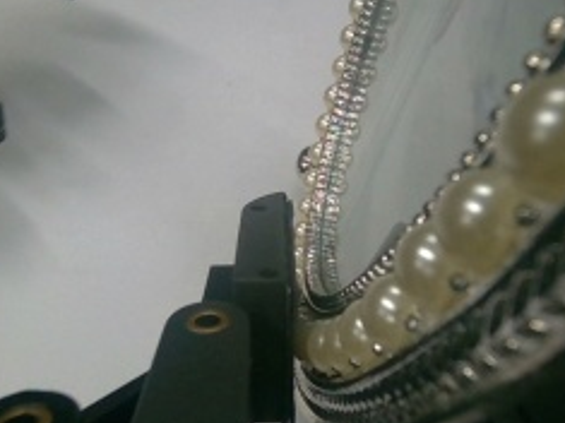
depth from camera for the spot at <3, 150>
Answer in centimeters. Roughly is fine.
about 21 centimeters
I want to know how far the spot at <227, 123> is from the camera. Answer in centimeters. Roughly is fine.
about 19 centimeters
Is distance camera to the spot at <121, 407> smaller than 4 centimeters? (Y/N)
N
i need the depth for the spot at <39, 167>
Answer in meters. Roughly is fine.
about 0.20 meters
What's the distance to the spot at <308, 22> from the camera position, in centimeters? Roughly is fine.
about 22 centimeters
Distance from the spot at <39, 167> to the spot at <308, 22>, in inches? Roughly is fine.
about 5 inches
